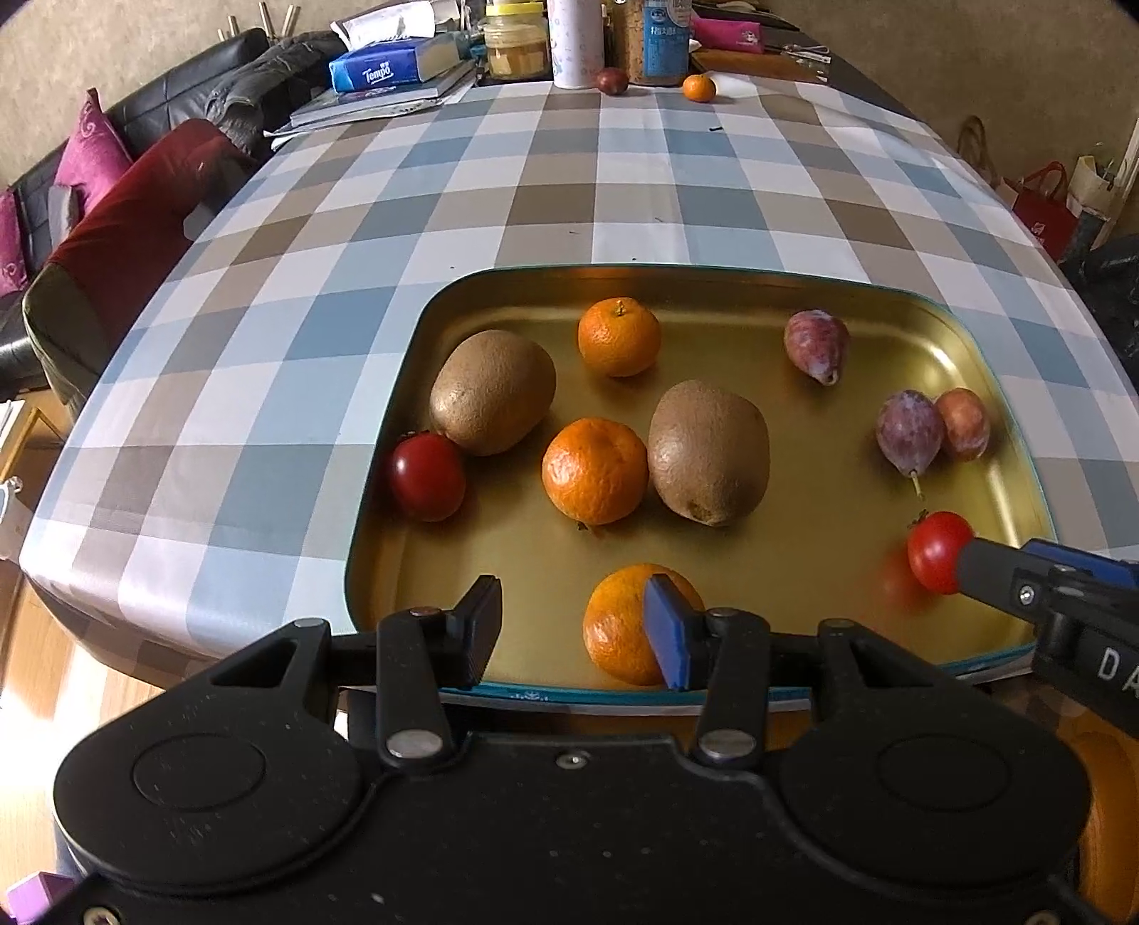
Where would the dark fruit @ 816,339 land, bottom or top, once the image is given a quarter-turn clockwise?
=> bottom
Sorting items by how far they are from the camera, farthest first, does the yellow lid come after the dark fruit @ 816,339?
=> no
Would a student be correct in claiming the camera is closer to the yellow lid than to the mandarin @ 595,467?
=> no
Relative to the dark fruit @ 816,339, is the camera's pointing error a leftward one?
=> yes
